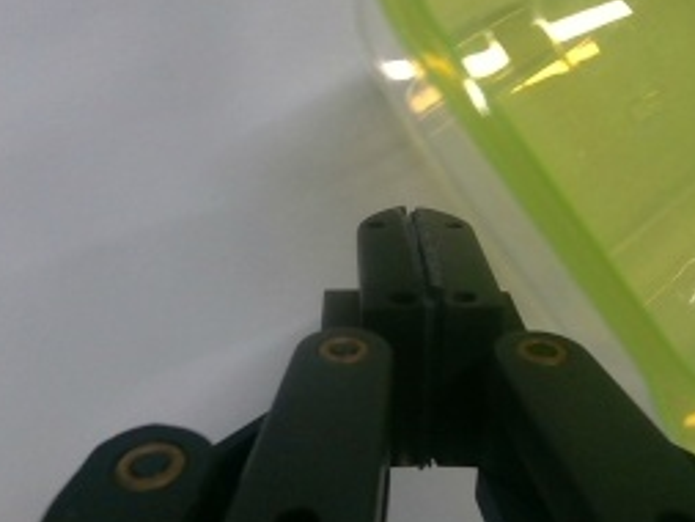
Does the camera see the spot at pixel (363,451) at a greater distance than the spot at pixel (646,320)?
no
Please tell me the depth of the spot at pixel (613,226) as seen from the camera. Use m.
0.145 m
Of the spot at pixel (671,314) and the spot at pixel (303,391), which is a longer way from the camera?
the spot at pixel (671,314)
Find the distance between the spot at pixel (646,320) and the spot at pixel (303,391). Use m.
0.107 m
Say how far the spot at pixel (374,17) is from the spot at pixel (613,226). Use m.
0.078 m
Please determine how far apart the spot at pixel (363,451) and the spot at pixel (671,314) are. Use m.
0.117 m
Could you estimate how far the spot at pixel (374,17) is from the camera? Use m.
0.145 m
Estimate how far from the lens the spot at pixel (657,342) is. Use m.
0.143 m
